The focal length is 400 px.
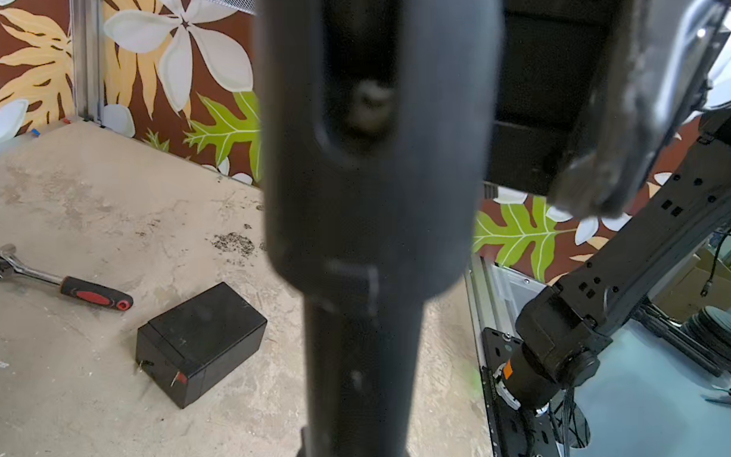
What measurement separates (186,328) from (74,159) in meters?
0.384

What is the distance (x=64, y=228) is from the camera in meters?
0.471

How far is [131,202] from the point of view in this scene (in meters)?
0.553

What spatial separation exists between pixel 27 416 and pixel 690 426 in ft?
2.720

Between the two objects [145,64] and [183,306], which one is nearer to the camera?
[183,306]

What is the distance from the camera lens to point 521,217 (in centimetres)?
74.1

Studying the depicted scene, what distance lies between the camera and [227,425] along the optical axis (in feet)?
1.178

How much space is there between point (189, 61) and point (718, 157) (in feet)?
2.373

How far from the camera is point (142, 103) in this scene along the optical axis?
0.732 metres

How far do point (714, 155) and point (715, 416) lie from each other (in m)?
0.504

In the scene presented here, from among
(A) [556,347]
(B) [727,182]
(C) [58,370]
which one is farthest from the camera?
(A) [556,347]

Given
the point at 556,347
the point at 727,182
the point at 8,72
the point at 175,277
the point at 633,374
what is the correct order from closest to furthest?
the point at 727,182, the point at 556,347, the point at 175,277, the point at 8,72, the point at 633,374

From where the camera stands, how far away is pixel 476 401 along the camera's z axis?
0.495m

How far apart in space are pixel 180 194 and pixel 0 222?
21.3 cm

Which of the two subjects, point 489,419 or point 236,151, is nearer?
point 489,419

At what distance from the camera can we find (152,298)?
17.24 inches

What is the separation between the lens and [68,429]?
31.1 cm

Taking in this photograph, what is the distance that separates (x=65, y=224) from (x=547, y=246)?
76.3 cm

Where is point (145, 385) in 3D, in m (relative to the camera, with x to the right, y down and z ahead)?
(-0.205, 0.136, 0.360)

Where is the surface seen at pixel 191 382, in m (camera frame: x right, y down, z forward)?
(-0.151, 0.125, 0.338)

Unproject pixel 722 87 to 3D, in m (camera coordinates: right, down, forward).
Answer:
(0.203, -0.074, 0.236)

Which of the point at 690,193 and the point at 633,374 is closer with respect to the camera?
the point at 690,193

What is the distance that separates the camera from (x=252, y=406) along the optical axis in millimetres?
383
